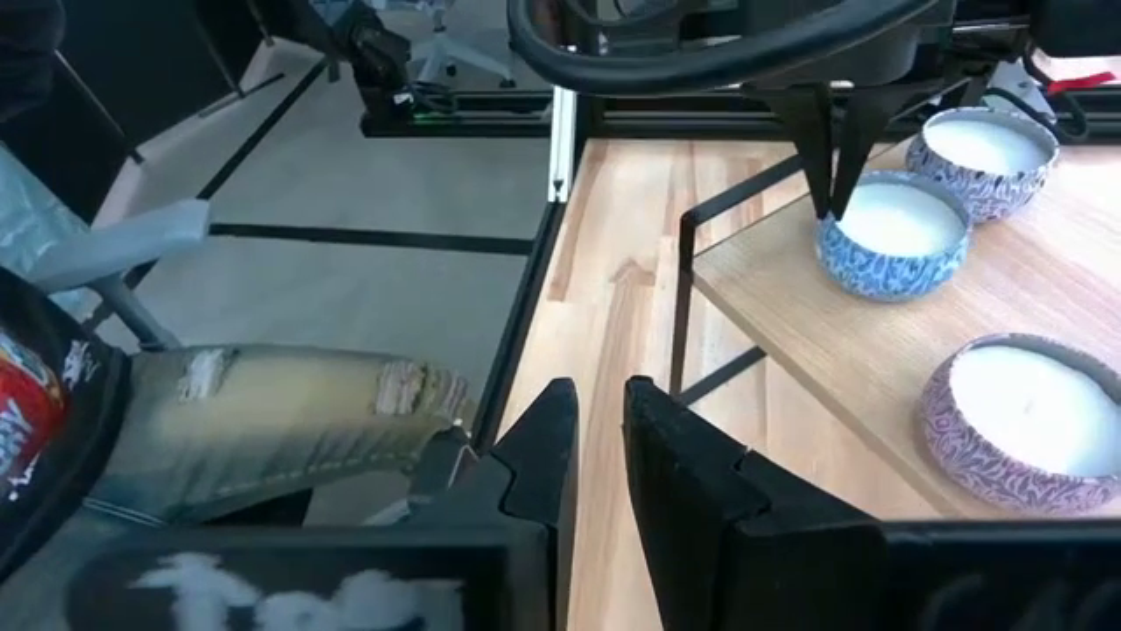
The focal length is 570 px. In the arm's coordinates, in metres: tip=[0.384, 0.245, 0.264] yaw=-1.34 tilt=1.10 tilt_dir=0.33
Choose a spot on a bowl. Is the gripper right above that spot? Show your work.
Bowl: pixel (983, 148)
Going straight down, the gripper lands: below the image
Error right in the image ≈ 0.185 m
Error up in the image ≈ 0.191 m
Image right, in the arm's axes = (cos(yaw), sin(yaw)) = (cos(-1.34), sin(-1.34)) = (0.229, -0.973)
Image up, in the arm's axes = (-sin(yaw), cos(yaw)) = (0.973, 0.229)
Move = error right × image right + error up × image up = 0.185 × (0.229, -0.973) + 0.191 × (0.973, 0.229) = (0.228, -0.136) m
Goal = tip + move = (0.384, 0.245) + (0.228, -0.136) = (0.612, 0.109) m
Distance to move = √(0.228² + (-0.136)²) = 0.265 m
Lined up (within 0.02 m)? 0.265 ≥ 0.02, so no
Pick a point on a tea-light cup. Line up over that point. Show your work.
Tea-light cup: pixel (894, 248)
Going straight down, the gripper lands: below the image
Error right in the image ≈ 0.120 m
Error up in the image ≈ 0.130 m
Image right, in the arm's axes = (cos(yaw), sin(yaw)) = (cos(-1.34), sin(-1.34)) = (0.229, -0.973)
Image up, in the arm's axes = (-sin(yaw), cos(yaw)) = (0.973, 0.229)
Move = error right × image right + error up × image up = 0.120 × (0.229, -0.973) + 0.130 × (0.973, 0.229) = (0.154, -0.087) m
Goal = tip + move = (0.384, 0.245) + (0.154, -0.087) = (0.538, 0.158) m
Distance to move = √(0.154² + (-0.087)²) = 0.177 m
Lined up before moving (within 0.02 m)? 0.177 ≥ 0.02, so no
